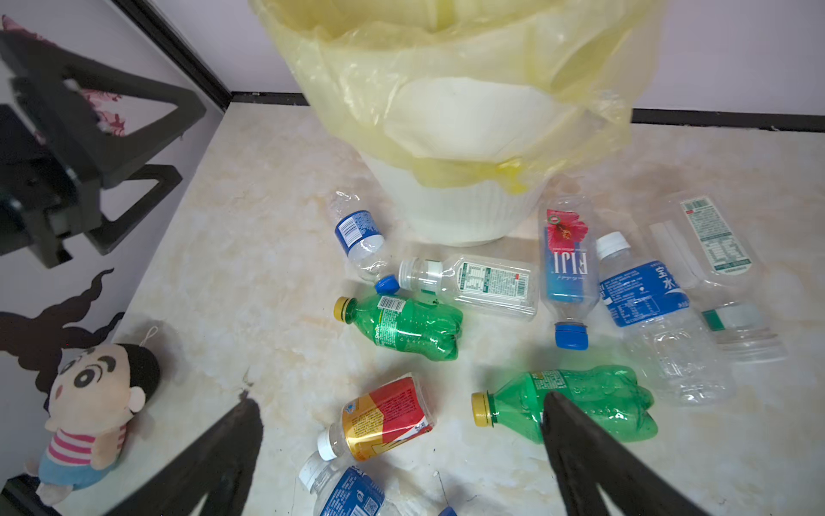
**Question:** From the camera's view, which way would the Fiji bottle near x=568, y=250 have to be slid to move it away from the gripper, right or left?
**Answer:** Right.

**Question:** If you widened the canvas to add room next to the barcode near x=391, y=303 on the side away from the green bottle near x=603, y=389, which edge would you extend, right or left?
**Answer:** Left.

**Question:** Reading this photo right to left, which comes first, the barcode or the green bottle near x=603, y=389?
**Answer:** The green bottle.

**Question:** To crop the white-capped blue bottle near x=668, y=339 out of the photo while keeping the Fiji bottle near x=568, y=250, which edge should you trim from: top or bottom?
**Answer:** Bottom.

**Question:** To centre the Fiji bottle near x=568, y=250 in the shot, which way should the camera pan, left or right?
**Answer:** Right.

**Question:** Could a small rightward step, from the camera's view, help line the gripper up with the white-capped blue bottle near x=668, y=339?
**Answer:** Yes.

